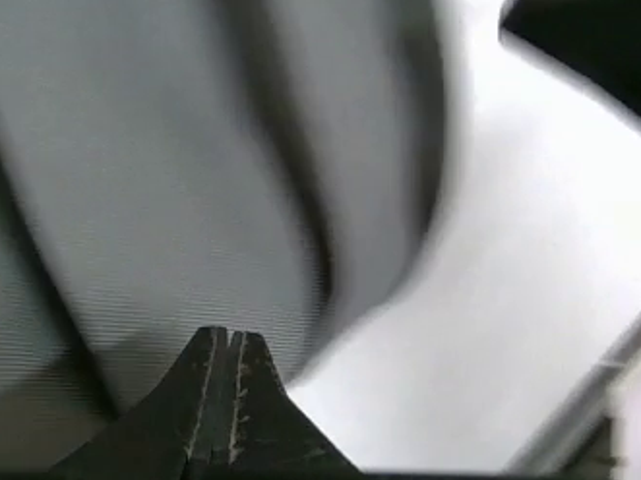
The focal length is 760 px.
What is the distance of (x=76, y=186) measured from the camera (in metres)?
0.182

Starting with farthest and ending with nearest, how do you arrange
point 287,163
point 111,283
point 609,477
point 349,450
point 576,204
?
point 609,477 → point 576,204 → point 349,450 → point 287,163 → point 111,283

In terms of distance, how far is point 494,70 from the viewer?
1.275 feet

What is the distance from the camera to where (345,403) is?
0.339 meters

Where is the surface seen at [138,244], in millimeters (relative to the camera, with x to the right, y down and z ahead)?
(-48, 1, 197)

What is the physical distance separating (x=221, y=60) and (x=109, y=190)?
0.052 m

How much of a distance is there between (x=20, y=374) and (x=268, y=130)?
0.101 metres

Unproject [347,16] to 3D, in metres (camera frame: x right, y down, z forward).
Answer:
(0.009, -0.073, 0.253)

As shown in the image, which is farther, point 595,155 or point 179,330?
point 595,155

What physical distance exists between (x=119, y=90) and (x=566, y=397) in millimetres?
441

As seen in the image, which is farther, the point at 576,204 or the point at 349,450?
the point at 576,204

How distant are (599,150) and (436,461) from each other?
0.764 feet

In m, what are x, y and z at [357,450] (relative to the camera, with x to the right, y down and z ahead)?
(0.017, 0.097, 0.352)

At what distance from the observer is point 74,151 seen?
0.594 ft

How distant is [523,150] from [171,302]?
0.276 metres

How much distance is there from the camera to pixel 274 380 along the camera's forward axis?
11.2cm

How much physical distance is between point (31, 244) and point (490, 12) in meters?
0.273

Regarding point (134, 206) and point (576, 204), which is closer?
point (134, 206)

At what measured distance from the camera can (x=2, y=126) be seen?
16.7 cm

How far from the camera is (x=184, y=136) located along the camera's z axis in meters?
0.206

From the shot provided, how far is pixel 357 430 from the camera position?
349mm

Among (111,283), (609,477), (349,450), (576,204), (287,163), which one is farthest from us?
(609,477)

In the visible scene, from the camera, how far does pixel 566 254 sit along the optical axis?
0.497 m
